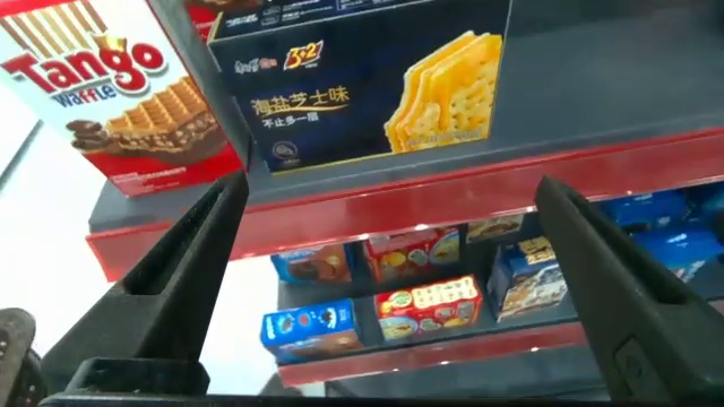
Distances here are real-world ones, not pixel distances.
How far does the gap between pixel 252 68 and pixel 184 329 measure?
0.122 metres

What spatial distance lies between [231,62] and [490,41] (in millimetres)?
115

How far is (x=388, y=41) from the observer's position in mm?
159

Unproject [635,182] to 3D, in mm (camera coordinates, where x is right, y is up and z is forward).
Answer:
(156, 16, 211)

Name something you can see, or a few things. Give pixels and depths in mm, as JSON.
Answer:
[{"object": "navy cracker box", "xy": [362, 85], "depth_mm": 175}, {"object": "red wafer box", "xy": [108, 97], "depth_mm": 177}]

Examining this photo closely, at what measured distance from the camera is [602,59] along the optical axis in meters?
0.253

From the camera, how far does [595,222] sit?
10.1cm

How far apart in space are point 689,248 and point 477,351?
268 mm

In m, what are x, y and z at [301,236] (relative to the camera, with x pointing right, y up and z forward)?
(-0.036, -0.016, 0.222)

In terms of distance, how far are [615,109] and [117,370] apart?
0.265 meters

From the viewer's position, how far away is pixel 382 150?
21.1cm

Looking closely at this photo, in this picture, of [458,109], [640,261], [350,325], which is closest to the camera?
[640,261]

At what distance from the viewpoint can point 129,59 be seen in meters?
0.163

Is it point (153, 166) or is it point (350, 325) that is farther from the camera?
point (350, 325)

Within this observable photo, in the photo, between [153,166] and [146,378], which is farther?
[153,166]

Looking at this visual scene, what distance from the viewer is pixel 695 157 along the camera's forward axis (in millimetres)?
204

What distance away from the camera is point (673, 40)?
25.7cm

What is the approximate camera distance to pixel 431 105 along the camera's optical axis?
18.8cm
